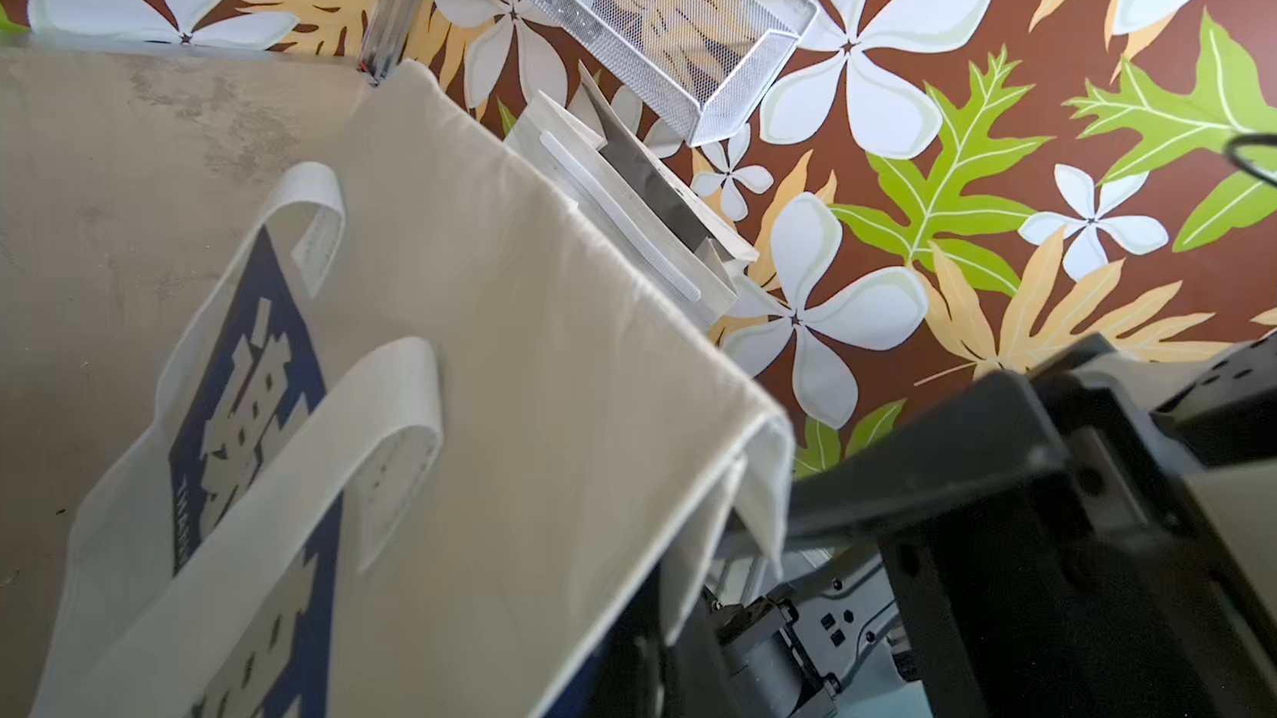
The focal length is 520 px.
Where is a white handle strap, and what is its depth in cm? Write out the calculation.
Location: (554, 147)
Edges: (541, 134), (697, 301)
Size in pixels = √((697 − 541)² + (301 − 134)²) = 229 px
Actual size ≈ 15.1 cm
Depth = focal length × actual size / size in pixels = 520 × 15.1 / 229 = 34.3 cm
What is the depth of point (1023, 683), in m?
0.11
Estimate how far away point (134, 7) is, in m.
0.51
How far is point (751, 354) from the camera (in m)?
0.64
